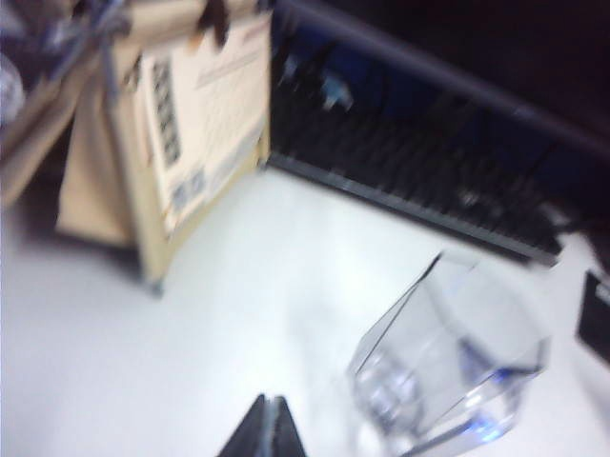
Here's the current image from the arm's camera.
> How far away does the surface at (514, 82) sit from the point where this was shot? Tell me briefly.
The distance from the camera to the surface at (514, 82) is 0.478 m.
> How far away does the surface at (464, 278) sit from the point where this was shot? Tell me briefly.
The distance from the camera to the surface at (464, 278) is 0.241 m.
> How far away does the surface at (165, 317) sit from the point where this was shot? Tell me briefly.
The distance from the camera to the surface at (165, 317) is 0.264 m.
> How far away does the surface at (291, 99) sit from the point where this was shot? Tell me briefly.
The distance from the camera to the surface at (291, 99) is 0.479 m.
> How far away does the surface at (557, 83) sit from the point where this was shot? Tell me briefly.
The distance from the camera to the surface at (557, 83) is 0.488 m.
